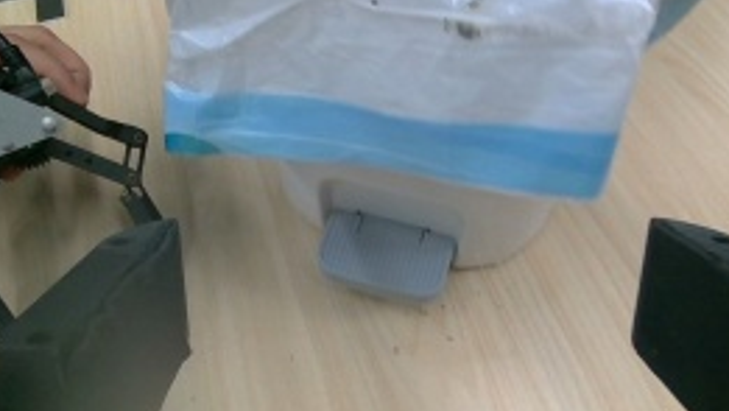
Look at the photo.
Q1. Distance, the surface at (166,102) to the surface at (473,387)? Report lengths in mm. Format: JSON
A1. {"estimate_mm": 204}

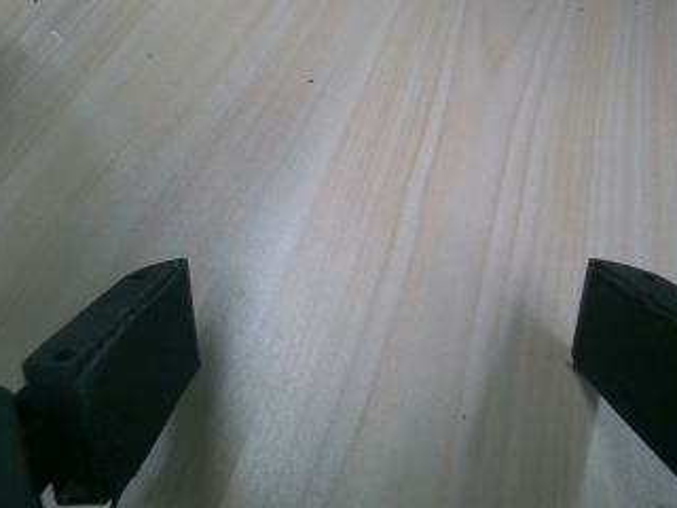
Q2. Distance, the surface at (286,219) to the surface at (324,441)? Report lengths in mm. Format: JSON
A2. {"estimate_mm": 55}

